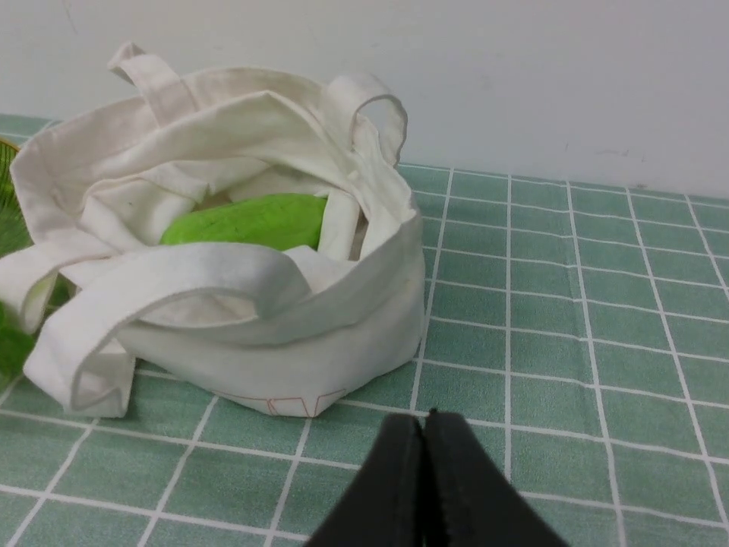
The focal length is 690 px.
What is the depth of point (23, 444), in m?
0.31
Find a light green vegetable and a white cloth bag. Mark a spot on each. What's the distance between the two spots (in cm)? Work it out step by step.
Light green vegetable: at (273, 221), depth ~ 41.4 cm
White cloth bag: at (273, 325), depth ~ 29.1 cm
Gap in the image plane ~ 5.8 cm
Depth gap = 41.4 - 29.1 = 12.3 cm
Straight-line distance = sqrt(gap in the image plane**2 + depth gap**2) = sqrt(5.8**2 + 12.3**2) = 13.6 cm
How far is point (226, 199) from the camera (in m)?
0.45
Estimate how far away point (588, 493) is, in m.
0.33
